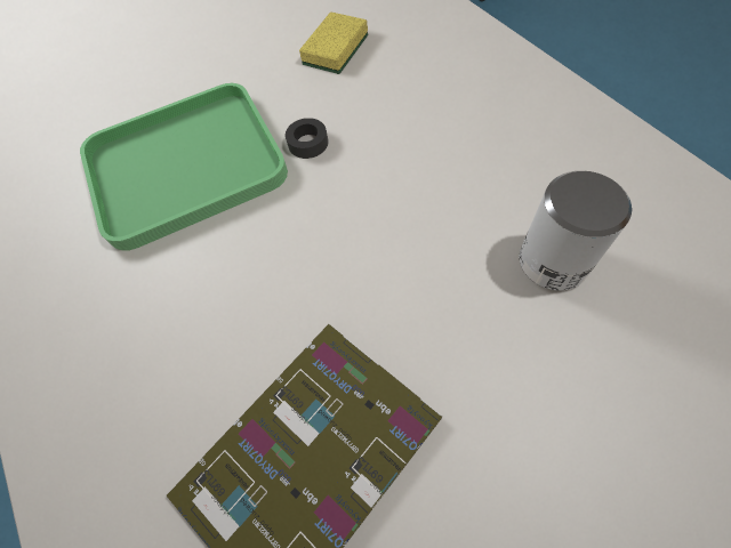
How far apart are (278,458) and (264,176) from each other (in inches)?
13.53

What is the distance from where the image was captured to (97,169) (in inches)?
23.99

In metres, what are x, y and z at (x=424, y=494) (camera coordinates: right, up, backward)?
(0.051, -0.193, -0.395)

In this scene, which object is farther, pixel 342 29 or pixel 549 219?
pixel 342 29

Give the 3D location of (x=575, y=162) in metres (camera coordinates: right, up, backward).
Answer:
(0.260, 0.138, -0.560)

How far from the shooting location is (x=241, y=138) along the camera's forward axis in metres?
0.618

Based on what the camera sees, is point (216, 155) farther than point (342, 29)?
No

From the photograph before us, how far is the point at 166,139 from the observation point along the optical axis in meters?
0.627

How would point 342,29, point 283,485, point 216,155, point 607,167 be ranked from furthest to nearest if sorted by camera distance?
point 342,29, point 216,155, point 607,167, point 283,485

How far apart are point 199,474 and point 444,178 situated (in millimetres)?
419

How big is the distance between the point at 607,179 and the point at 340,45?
0.439m

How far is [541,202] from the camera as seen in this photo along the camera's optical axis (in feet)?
1.367

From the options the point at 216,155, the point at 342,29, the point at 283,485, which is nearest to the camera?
the point at 283,485

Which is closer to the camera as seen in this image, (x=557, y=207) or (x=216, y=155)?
(x=557, y=207)

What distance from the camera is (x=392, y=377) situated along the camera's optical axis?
0.437 meters

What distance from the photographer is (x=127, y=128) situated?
0.629 metres

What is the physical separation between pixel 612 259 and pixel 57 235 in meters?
0.657

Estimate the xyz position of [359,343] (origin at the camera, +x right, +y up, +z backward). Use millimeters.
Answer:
(-6, -71, -467)

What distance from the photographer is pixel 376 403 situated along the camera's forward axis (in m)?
0.426

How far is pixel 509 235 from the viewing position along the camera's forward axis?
1.692 feet

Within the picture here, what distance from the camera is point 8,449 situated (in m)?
0.440

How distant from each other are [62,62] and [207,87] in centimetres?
27.0

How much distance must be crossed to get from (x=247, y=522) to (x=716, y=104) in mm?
1919
